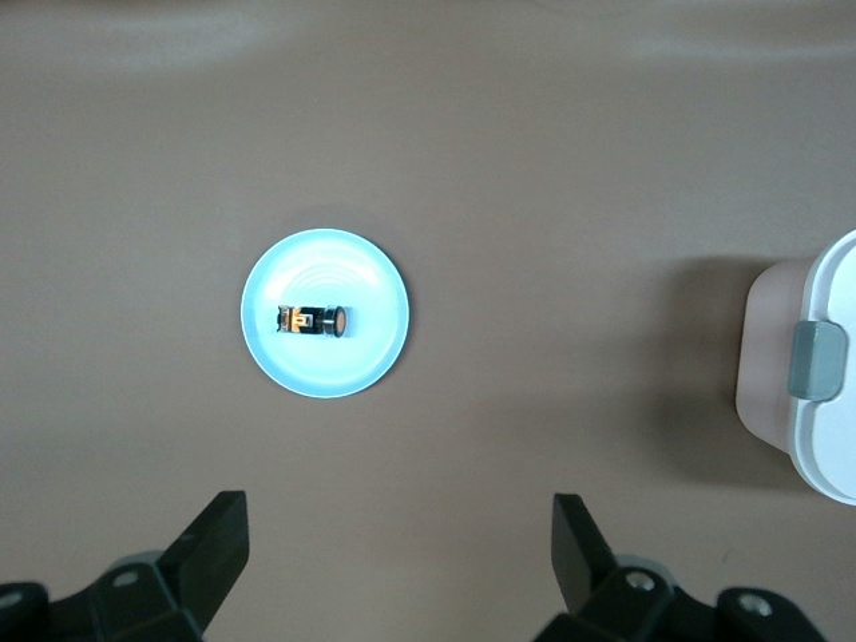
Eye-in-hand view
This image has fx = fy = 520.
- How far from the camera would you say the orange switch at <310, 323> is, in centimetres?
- 55.1 centimetres, roughly.
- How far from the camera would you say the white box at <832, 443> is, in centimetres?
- 42.4 centimetres, roughly.
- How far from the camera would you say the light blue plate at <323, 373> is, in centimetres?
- 58.9 centimetres, roughly.
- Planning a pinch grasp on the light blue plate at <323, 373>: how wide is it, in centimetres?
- Something like 18.9 centimetres.
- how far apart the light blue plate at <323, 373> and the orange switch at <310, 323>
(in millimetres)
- I get 69 millimetres.
